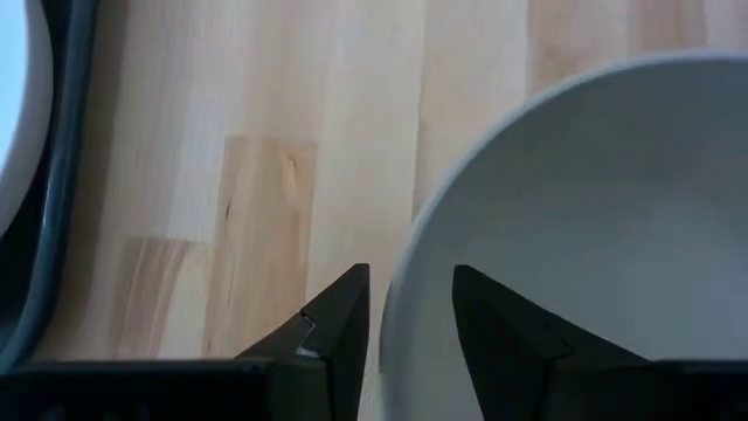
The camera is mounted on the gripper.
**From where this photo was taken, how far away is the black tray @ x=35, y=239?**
About 146 mm.

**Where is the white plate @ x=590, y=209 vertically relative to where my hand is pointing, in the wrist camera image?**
Up 4 mm.

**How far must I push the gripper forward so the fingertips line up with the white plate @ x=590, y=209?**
About 50 mm.

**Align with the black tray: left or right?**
Left.

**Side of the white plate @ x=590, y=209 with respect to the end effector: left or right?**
Right.

